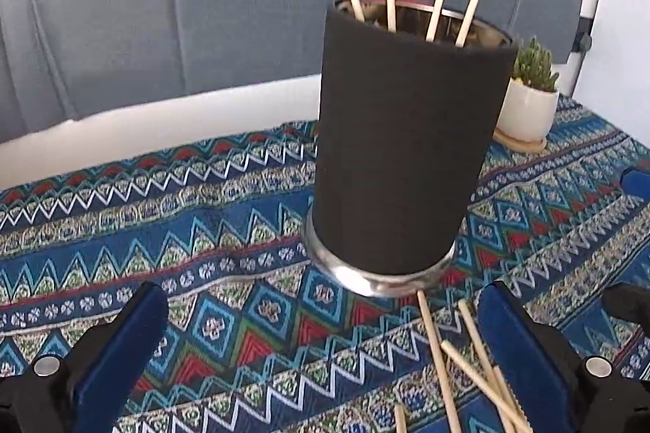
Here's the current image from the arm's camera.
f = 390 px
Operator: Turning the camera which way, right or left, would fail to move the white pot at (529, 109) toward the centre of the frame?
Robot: Left.
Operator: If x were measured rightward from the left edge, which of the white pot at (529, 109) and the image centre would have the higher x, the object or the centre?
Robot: The object.
